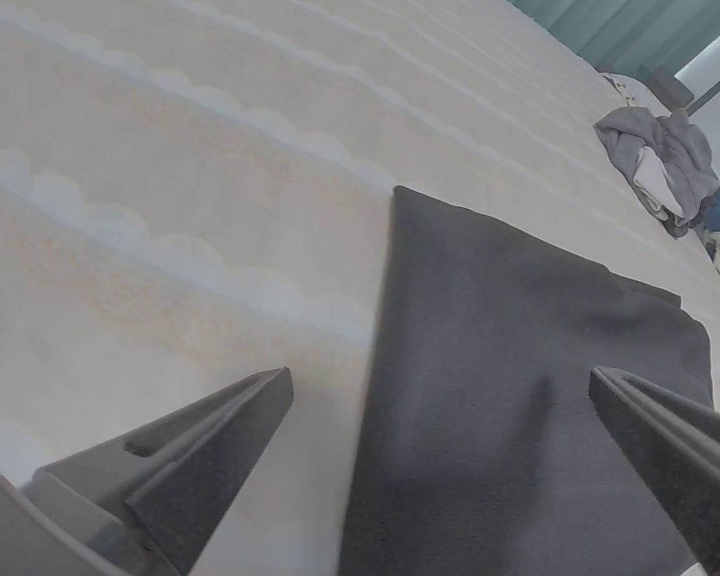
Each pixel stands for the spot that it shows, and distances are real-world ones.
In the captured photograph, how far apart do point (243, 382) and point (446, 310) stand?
76 millimetres

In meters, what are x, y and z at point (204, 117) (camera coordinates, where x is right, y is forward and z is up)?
(-0.074, 0.131, 0.072)

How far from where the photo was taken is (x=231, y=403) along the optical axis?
0.267ft

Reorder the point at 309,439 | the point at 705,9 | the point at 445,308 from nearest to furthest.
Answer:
the point at 309,439, the point at 445,308, the point at 705,9

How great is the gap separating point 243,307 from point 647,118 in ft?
2.010

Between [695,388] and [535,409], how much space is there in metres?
0.195

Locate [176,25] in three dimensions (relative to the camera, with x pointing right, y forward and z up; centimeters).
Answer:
(-11.7, 14.3, 14.1)

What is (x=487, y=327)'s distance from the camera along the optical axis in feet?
0.418

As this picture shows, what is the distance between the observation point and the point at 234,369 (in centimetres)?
10.2

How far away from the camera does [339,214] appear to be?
0.458 ft

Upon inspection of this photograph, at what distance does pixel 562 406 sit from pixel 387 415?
0.083 meters

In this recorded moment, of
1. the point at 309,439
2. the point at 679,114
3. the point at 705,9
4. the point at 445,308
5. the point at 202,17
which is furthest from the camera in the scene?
the point at 705,9

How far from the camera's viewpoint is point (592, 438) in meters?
0.124

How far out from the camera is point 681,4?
24.30 inches

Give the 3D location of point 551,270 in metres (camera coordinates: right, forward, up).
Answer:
(0.097, 0.148, 0.006)

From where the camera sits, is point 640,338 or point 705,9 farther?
point 705,9

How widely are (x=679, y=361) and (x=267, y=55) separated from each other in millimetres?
361

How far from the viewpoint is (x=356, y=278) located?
0.428 ft

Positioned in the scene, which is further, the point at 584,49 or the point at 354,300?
the point at 584,49

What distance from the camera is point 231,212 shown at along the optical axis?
0.121 metres

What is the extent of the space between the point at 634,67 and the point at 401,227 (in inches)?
75.41

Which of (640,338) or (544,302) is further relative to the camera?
(640,338)

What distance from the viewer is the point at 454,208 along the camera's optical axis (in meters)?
0.146
